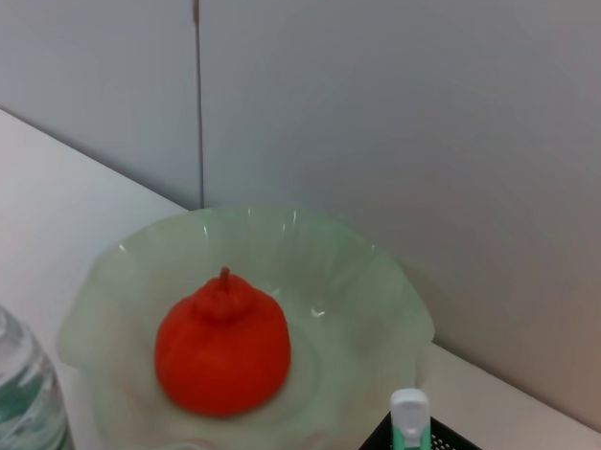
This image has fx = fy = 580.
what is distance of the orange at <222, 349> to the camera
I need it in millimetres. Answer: 333 millimetres
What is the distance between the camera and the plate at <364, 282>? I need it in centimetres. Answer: 40.7 centimetres
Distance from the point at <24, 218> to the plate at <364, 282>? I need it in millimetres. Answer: 296 millimetres
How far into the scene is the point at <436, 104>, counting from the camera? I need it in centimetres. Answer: 34.4 centimetres
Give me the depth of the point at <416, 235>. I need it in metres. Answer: 0.398 metres
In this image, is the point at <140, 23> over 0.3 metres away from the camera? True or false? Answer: True
